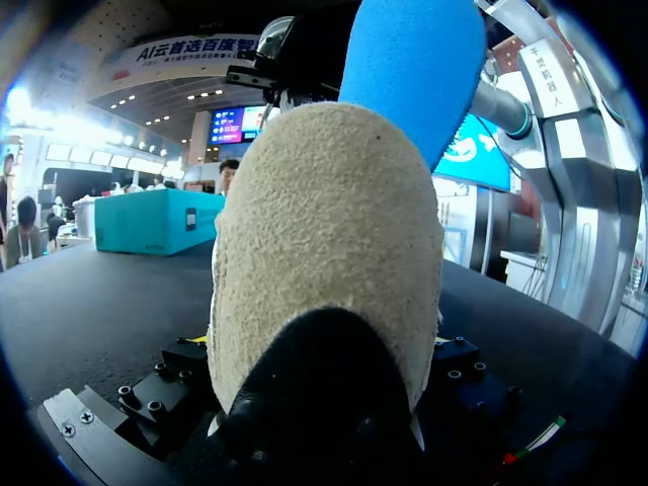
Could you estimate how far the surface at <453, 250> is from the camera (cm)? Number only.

257

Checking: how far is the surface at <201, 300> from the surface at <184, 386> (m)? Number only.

0.17

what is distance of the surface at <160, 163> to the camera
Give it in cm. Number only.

531

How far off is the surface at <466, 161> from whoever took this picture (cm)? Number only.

132

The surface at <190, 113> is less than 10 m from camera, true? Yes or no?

Yes

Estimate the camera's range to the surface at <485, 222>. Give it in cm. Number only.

158

